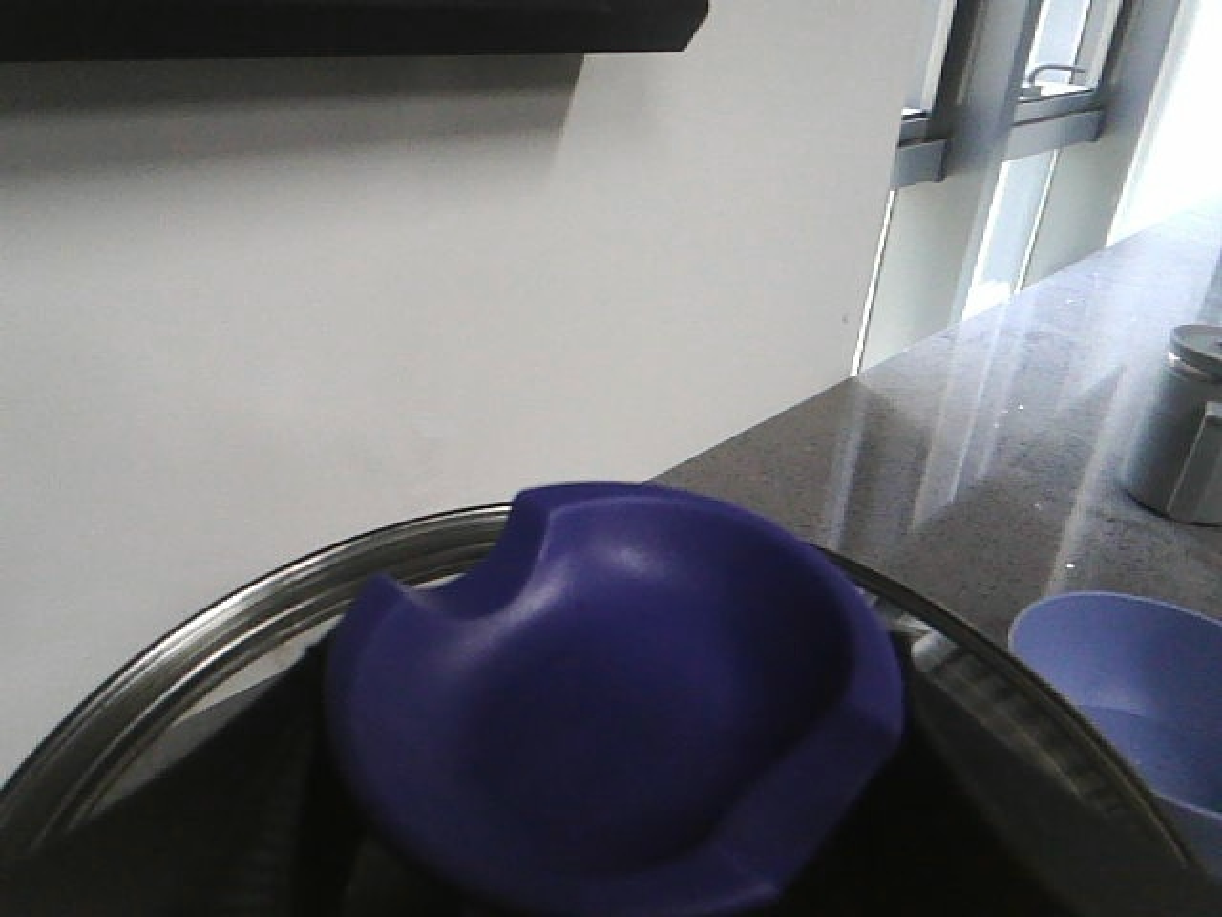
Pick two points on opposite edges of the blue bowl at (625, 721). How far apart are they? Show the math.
Physical size ≈ 5.7 cm
Edges: (327, 701), (902, 701)
Size in pixels = 902 − 327 = 575 px
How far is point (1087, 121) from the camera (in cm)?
196.3
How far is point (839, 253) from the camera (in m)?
0.730
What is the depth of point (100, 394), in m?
0.347
